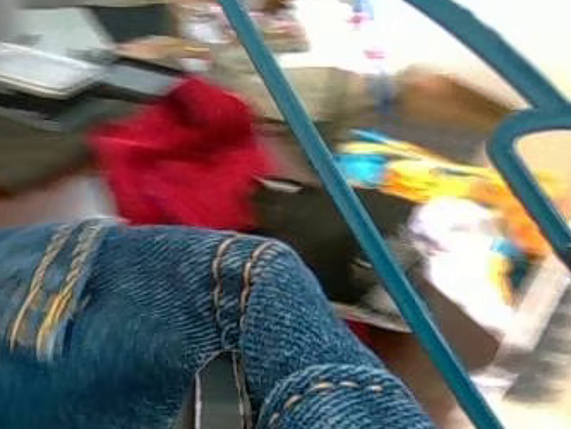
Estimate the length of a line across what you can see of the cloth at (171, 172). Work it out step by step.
Physical size ≈ 13.3 cm
Edge pixels: (116, 195), (256, 139)
Size in pixels = √((256 − 116)² + (195 − 139)²) = 151 px
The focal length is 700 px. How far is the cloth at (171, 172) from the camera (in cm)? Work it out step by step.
Distance = focal length × physical size ÷ size in pixels = 700 × 13.3 ÷ 151 = 61.7 cm
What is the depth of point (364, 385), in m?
0.09
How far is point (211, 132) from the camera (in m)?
0.61
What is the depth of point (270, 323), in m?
0.11
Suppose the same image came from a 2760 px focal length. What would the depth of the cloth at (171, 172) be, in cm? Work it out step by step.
Distance = focal length × physical size ÷ size in pixels = 2760 × 13.3 ÷ 151 = 243.1 cm
